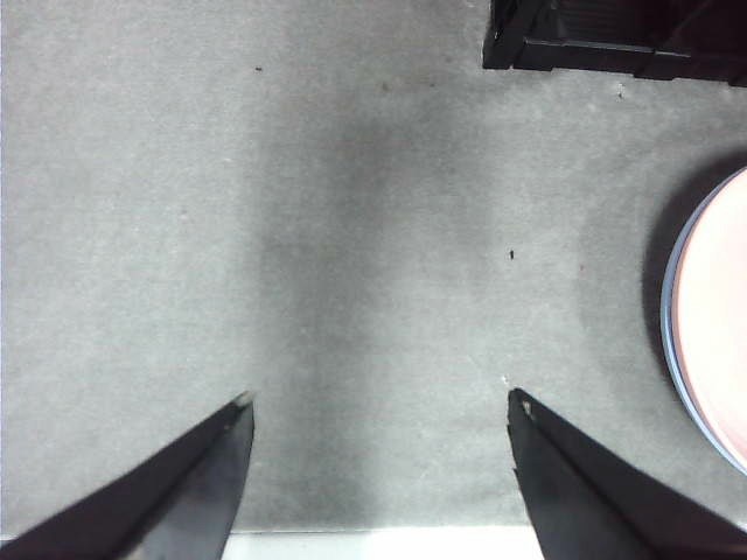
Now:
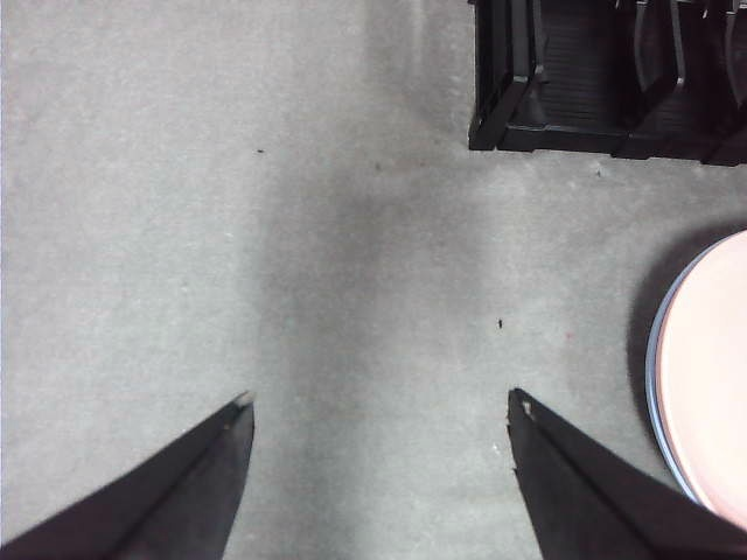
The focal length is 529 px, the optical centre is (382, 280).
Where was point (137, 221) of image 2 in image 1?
[130, 144]
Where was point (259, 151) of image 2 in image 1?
[258, 69]
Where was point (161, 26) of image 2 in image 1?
out of view
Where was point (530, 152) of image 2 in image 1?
[548, 71]
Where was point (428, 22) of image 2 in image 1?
out of view
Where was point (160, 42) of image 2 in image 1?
out of view
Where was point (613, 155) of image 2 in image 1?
[636, 75]
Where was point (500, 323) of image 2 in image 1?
[511, 254]
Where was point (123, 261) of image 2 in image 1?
[118, 188]
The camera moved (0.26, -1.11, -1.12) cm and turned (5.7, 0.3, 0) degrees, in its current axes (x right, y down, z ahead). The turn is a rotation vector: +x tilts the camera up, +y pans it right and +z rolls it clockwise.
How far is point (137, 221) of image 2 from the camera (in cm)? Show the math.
Match in image 1: (130, 144)
Lens distortion: small
Corrected for the turn = (130, 144) rotated by (-5.7, -0.3, 0) degrees = (132, 199)
Shift in y = 199 - 221 = -22 px
Pixels from centre = 199 - 280 = -81 px
Depth = (focal length * move down - pixels from centre * move ahead) / shift = (529 * (-1.11) - (-81) * (-1.12)) / (-22) = (-587.19 - 90.72) / (-22) = -677.91 / (-22) = 30.8 cm
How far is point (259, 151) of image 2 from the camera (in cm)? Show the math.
Match in image 1: (258, 69)
Lens distortion: small
Corrected for the turn = (258, 69) rotated by (-5.7, -0.3, 0) degrees = (259, 128)
Shift in y = 128 - 151 = -23 px
Pixels from centre = 128 - 280 = -152 px
Depth = (focal length * move down - pixels from centre * move ahead) / shift = (529 * (-1.11) - (-152) * (-1.12)) / (-23) = (-587.19 - 170.24) / (-23) = -757.43 / (-23) = 32.9 cm
